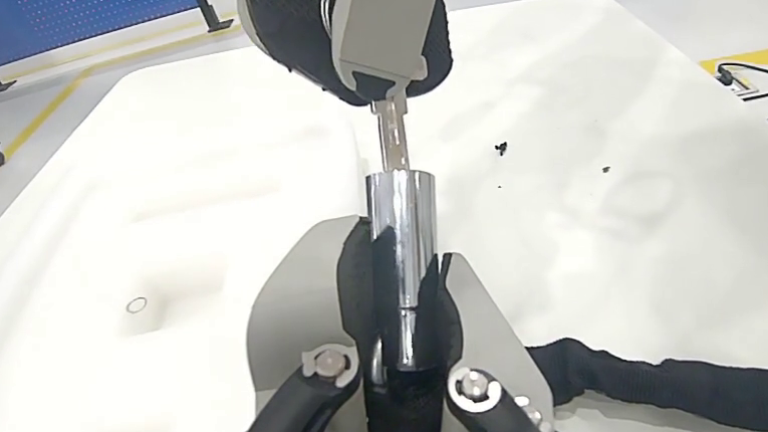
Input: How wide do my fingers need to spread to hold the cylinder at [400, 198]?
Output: 0.6in
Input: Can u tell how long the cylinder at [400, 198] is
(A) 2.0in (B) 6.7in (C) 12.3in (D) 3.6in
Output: A
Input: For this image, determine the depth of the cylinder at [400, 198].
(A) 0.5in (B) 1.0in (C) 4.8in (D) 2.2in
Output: C
